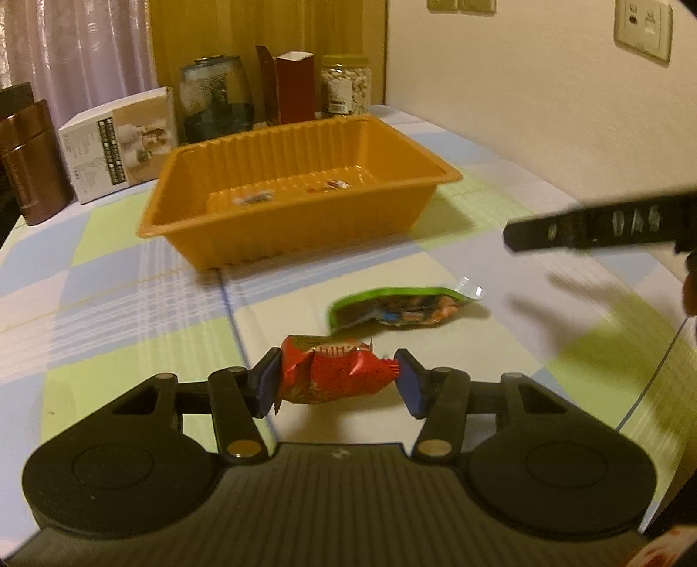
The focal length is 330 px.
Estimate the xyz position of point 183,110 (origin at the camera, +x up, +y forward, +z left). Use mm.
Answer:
(278, 452, 263)

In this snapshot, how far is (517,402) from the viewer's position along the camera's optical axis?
7.3cm

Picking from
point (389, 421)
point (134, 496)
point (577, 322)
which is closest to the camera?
point (134, 496)

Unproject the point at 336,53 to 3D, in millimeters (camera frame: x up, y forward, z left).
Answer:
(475, 582, 7)

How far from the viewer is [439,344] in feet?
0.683

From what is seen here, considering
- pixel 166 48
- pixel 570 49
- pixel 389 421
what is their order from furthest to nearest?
1. pixel 166 48
2. pixel 570 49
3. pixel 389 421

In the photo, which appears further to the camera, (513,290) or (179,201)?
(179,201)

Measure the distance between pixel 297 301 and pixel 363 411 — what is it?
3.93 inches

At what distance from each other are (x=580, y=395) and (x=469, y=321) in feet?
0.333

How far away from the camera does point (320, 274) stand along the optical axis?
26.3 centimetres

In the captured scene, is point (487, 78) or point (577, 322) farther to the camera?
point (487, 78)

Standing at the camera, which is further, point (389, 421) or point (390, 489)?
point (389, 421)

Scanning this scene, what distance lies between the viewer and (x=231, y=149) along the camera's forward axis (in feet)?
1.190

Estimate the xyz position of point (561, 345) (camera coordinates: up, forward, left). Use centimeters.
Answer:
(-5.2, 19.8, -16.6)

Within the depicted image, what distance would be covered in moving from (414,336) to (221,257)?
16.6 centimetres

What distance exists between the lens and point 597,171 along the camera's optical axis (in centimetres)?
32.6

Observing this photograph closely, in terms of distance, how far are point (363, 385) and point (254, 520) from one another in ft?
0.325

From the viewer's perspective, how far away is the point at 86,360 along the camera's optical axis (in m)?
0.191

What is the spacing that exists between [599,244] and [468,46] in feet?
1.710

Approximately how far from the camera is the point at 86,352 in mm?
196

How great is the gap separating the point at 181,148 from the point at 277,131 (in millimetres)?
122

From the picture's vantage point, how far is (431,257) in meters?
0.277

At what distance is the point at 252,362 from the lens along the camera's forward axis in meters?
0.203
